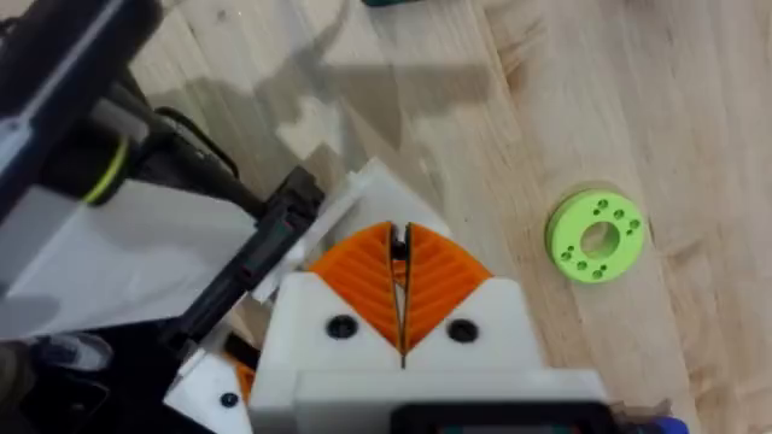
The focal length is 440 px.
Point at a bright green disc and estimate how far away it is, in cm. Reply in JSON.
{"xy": [596, 210], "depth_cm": 40.3}
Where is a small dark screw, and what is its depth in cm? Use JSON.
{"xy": [229, 398], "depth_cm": 24.5}
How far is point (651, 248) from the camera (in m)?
0.43
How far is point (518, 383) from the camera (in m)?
0.10
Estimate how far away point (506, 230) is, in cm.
41.8
